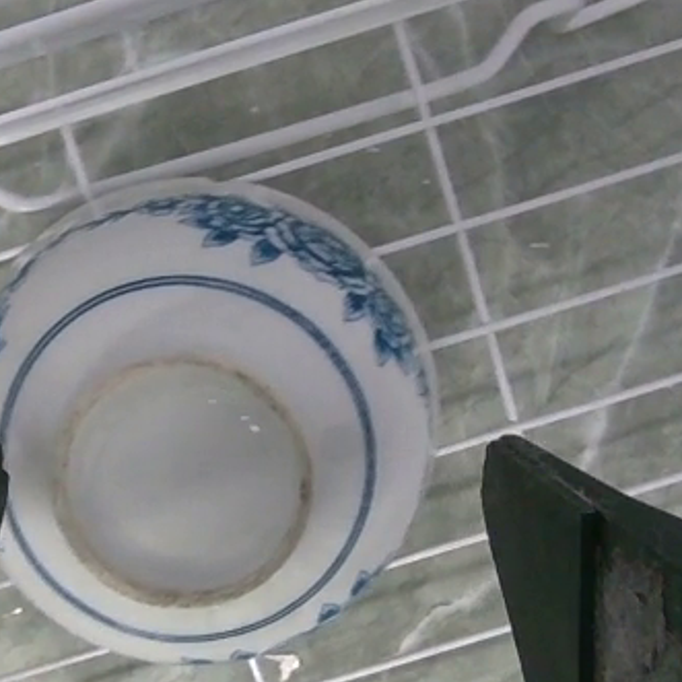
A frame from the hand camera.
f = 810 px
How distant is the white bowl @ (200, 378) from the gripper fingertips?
The gap is 1.6 cm.
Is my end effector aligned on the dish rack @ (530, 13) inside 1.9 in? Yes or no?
no
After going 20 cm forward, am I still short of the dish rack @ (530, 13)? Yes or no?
no
